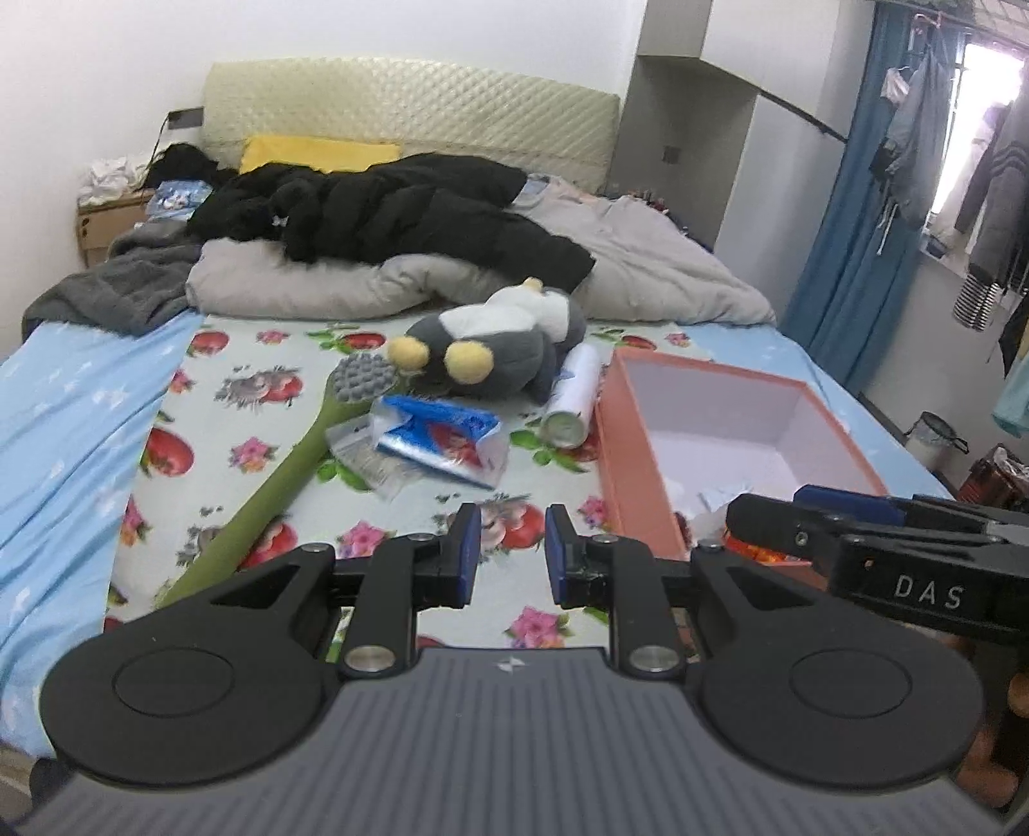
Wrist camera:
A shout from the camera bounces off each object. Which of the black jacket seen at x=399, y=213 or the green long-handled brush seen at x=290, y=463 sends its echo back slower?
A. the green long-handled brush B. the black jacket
B
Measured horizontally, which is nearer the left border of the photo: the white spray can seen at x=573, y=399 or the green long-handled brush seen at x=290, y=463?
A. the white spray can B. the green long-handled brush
B
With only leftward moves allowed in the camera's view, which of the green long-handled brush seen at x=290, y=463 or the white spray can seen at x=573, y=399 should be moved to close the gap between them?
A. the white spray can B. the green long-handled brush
A
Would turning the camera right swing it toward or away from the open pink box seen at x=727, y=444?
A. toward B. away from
A
